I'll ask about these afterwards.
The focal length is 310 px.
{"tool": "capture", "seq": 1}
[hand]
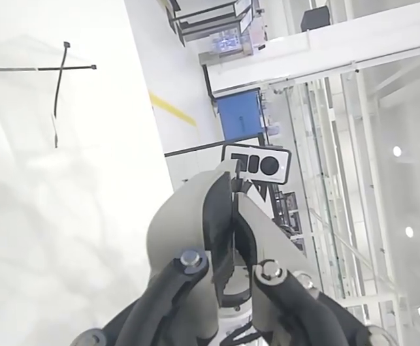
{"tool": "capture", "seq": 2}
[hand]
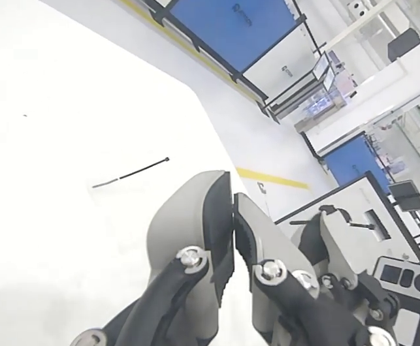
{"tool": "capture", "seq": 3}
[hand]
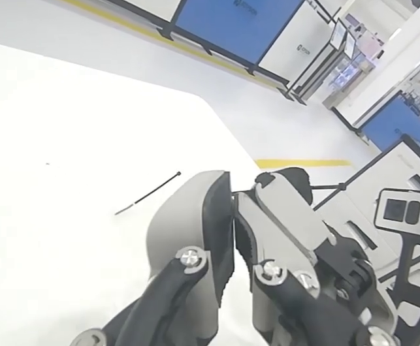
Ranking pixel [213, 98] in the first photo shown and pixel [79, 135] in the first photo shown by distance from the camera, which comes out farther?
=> That's pixel [213, 98] in the first photo shown.
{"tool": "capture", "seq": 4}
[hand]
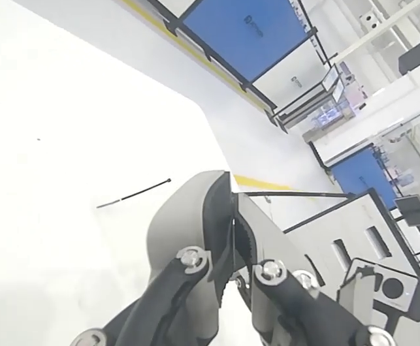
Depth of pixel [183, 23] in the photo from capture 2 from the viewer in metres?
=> I'd estimate 2.49 metres.
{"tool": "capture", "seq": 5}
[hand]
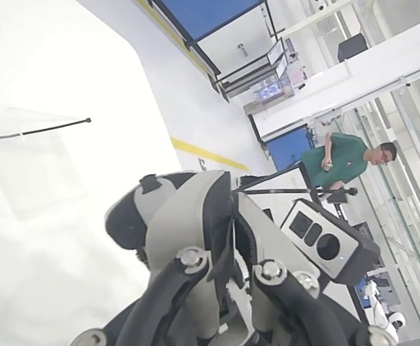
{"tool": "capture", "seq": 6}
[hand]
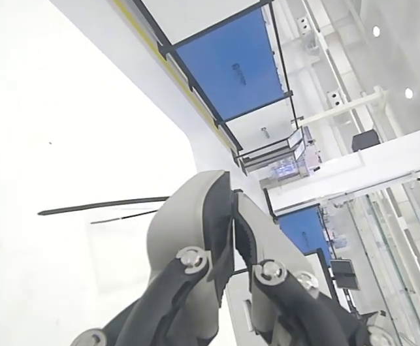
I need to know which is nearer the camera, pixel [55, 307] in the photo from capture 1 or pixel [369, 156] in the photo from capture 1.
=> Going with pixel [55, 307] in the photo from capture 1.
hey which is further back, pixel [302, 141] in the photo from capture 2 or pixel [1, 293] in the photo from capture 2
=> Pixel [302, 141] in the photo from capture 2, it's more distant.
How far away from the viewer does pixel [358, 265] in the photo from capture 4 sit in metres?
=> That's 0.27 metres.
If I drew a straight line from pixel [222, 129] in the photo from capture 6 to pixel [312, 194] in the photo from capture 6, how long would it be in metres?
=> Just about 1.47 metres.
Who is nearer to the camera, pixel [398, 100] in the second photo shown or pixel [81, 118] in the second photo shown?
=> The closer one is pixel [81, 118] in the second photo shown.
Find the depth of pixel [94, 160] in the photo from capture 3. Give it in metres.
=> I'd say 0.39 metres.
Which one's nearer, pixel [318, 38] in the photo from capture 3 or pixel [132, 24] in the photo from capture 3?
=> The closer one is pixel [132, 24] in the photo from capture 3.
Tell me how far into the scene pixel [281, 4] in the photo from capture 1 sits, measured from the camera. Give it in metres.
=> About 4.71 metres from the camera.
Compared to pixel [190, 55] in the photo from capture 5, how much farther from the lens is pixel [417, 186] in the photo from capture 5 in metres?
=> Depth difference is 1.40 metres.
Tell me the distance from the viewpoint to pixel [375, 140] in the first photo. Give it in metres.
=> 4.77 metres or so.
